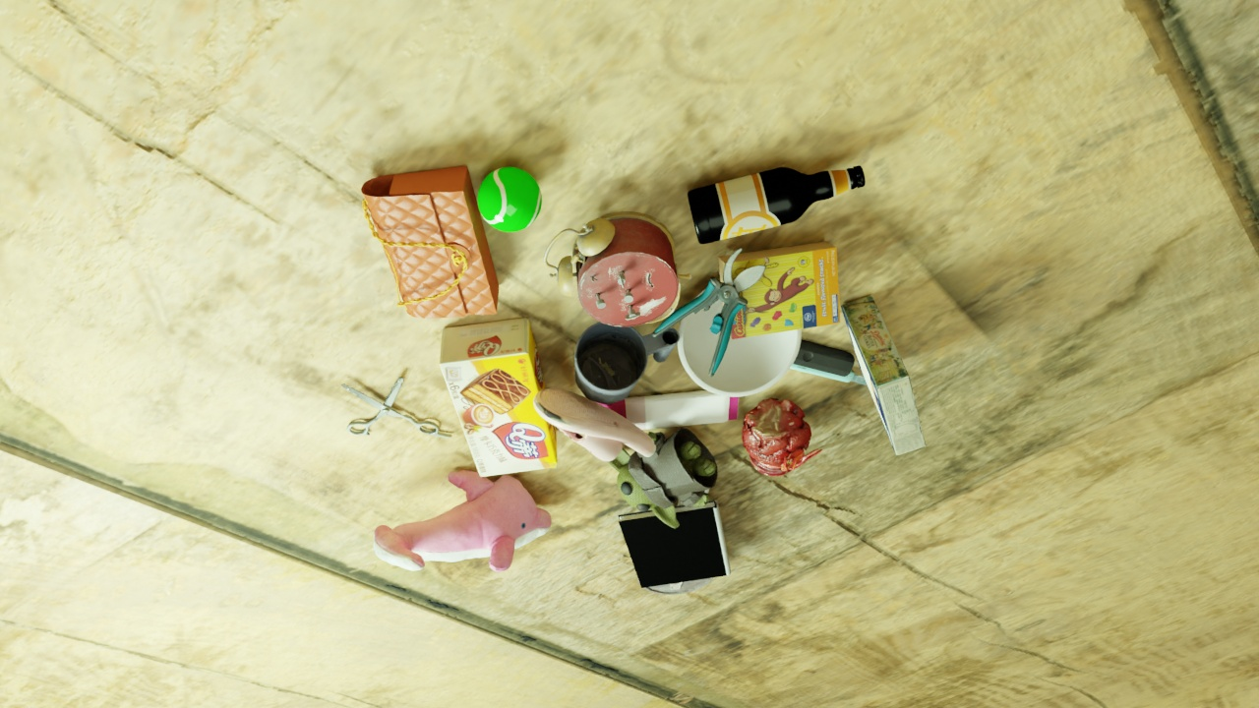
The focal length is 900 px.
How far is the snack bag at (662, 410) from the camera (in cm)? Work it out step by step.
Opposite edges: (614, 411), (739, 399)
Actual size ≈ 17.0 cm
Size in the image = sqrt((739 - 614)^2 + (411 - 399)^2) = 126 px
Depth = focal length * actual size / size in the image = 900 * 17.0 / 126 = 121.4 cm
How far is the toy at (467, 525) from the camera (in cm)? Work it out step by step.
Opposite edges: (375, 528), (548, 530)
Actual size ≈ 24.7 cm
Size in the image = sqrt((548 - 375)^2 + (530 - 528)^2) = 173 px
Depth = focal length * actual size / size in the image = 900 * 24.7 / 173 = 128.5 cm
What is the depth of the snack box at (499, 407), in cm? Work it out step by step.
Opposite edges: (480, 322), (514, 473)
Actual size ≈ 19.8 cm
Size in the image = sqrt((514 - 480)^2 + (473 - 322)^2) = 155 px
Depth = focal length * actual size / size in the image = 900 * 19.8 / 155 = 115.0 cm
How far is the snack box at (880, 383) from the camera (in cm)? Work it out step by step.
Opposite edges: (854, 298), (916, 450)
Actual size ≈ 20.1 cm
Size in the image = sqrt((916 - 854)^2 + (450 - 298)^2) = 164 px
Depth = focal length * actual size / size in the image = 900 * 20.1 / 164 = 110.3 cm
